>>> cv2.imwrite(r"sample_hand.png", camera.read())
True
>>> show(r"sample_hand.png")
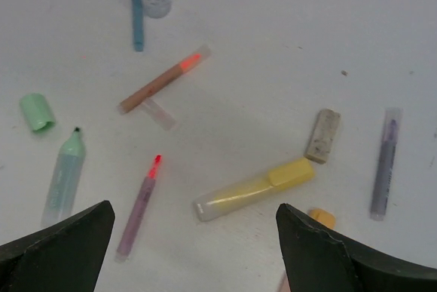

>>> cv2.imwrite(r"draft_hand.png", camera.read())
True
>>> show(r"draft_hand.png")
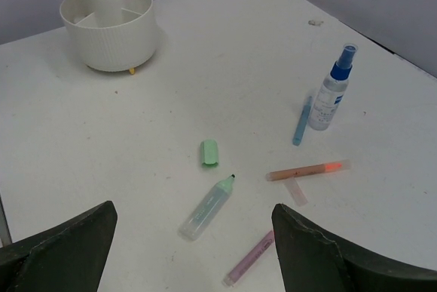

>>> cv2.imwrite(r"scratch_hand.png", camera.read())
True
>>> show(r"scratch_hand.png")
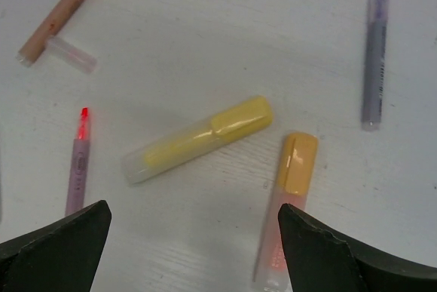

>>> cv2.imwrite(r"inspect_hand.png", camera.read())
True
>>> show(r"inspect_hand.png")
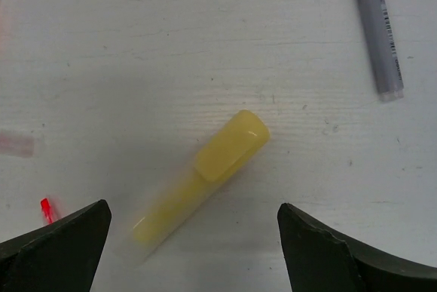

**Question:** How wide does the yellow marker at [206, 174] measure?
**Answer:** 2.2 cm

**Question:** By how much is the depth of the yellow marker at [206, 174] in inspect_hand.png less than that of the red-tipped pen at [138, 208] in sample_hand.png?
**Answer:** 11.3 cm

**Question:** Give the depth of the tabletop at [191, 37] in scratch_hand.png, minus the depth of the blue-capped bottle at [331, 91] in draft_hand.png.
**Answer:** -15.8 cm

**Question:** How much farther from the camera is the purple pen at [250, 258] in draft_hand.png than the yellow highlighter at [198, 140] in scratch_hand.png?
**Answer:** 11.4 cm

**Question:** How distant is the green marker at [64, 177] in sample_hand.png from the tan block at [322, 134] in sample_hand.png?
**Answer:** 25.7 cm

